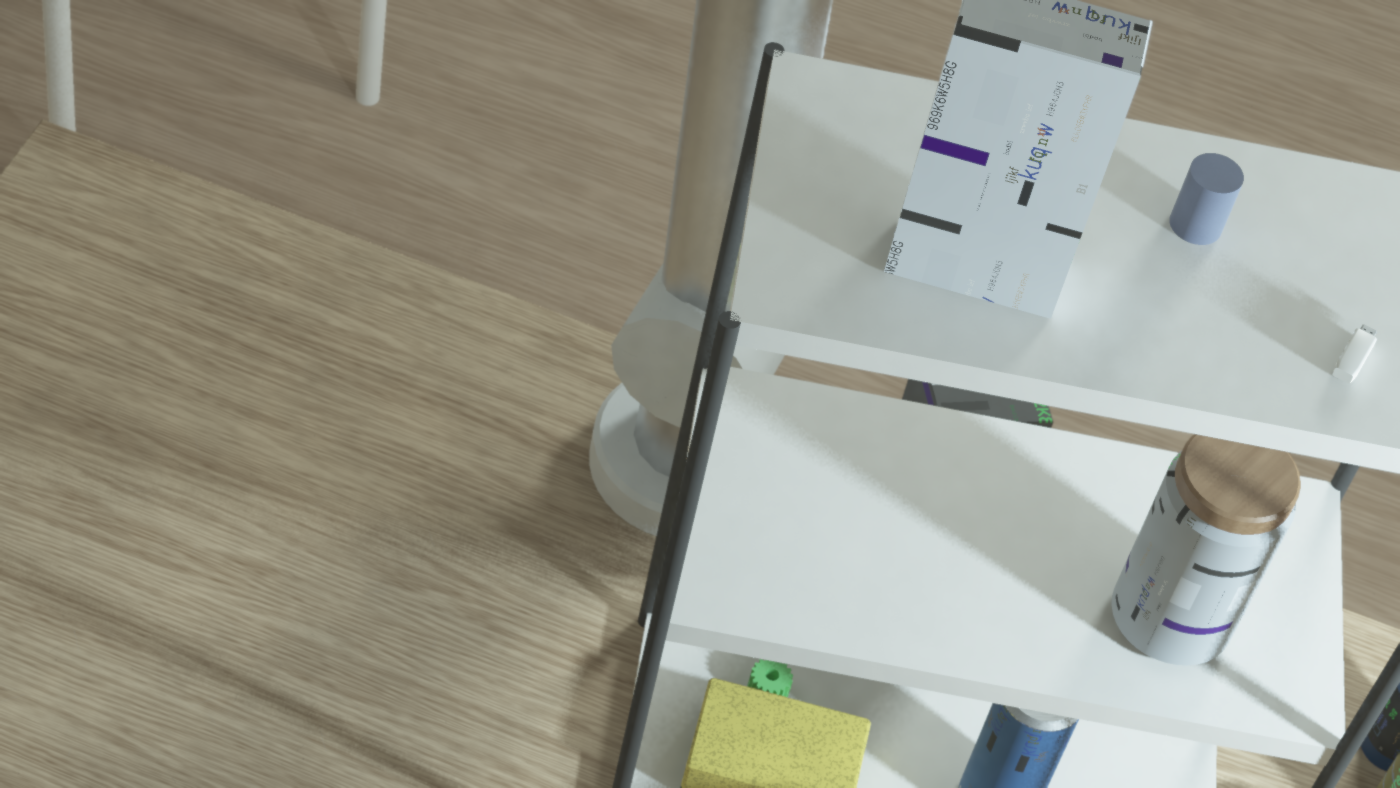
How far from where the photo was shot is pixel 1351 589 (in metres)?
3.087

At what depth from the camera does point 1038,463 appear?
167.1 cm

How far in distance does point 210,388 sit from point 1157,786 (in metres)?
0.708

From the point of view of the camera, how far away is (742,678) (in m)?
1.862

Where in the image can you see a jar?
(1205, 548)

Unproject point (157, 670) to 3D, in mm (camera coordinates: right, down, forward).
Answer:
(-353, 180, 1823)

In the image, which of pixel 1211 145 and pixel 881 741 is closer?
pixel 1211 145

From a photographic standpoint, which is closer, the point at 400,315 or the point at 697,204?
the point at 697,204

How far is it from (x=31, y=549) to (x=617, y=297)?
139.5 centimetres

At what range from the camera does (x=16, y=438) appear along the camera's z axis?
192.1cm

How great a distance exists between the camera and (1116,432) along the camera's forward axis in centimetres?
318.0

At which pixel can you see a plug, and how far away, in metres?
[1355,354], 1.393 metres

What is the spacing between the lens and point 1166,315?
140.2cm

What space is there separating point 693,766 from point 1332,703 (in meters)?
0.410

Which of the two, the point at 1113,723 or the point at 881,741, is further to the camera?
the point at 881,741

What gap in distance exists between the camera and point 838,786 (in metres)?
1.777

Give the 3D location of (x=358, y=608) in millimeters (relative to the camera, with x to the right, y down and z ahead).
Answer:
(-228, 143, 1875)

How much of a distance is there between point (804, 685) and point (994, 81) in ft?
2.224

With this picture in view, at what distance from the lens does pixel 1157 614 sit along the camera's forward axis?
1561 millimetres
